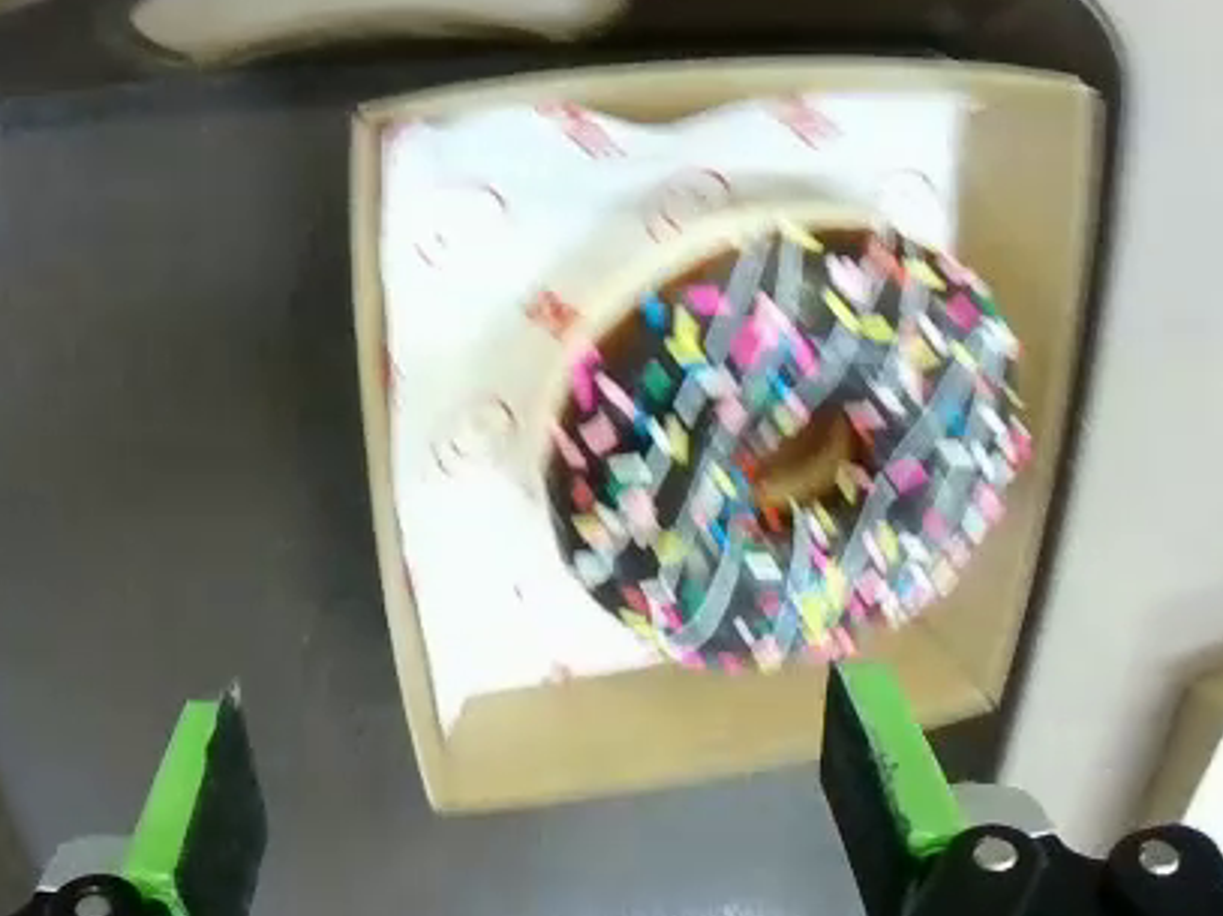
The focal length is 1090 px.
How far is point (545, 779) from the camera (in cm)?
21.8
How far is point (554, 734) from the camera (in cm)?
22.7
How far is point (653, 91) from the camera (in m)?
0.18
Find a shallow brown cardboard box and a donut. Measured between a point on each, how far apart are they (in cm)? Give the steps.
Shallow brown cardboard box: at (650, 728), depth ≈ 22.9 cm
Donut: at (788, 445), depth ≈ 18.9 cm
Offset across the image ≈ 6.9 cm
Depth offset = 22.9 − 18.9 = 4.0 cm
Distance = √(offset across the image² + depth offset²) = √(6.9² + 4.0²) = 8.0 cm
